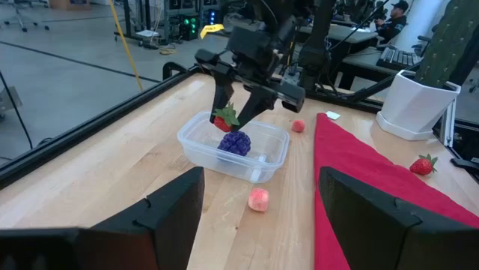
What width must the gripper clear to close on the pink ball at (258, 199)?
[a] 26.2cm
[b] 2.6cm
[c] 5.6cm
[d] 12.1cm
[b] 2.6cm
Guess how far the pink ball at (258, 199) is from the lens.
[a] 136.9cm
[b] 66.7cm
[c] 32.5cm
[c] 32.5cm
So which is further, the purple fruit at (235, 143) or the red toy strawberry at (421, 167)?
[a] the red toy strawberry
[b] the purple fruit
[a] the red toy strawberry
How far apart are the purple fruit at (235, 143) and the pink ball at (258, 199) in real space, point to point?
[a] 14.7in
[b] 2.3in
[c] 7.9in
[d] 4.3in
[d] 4.3in
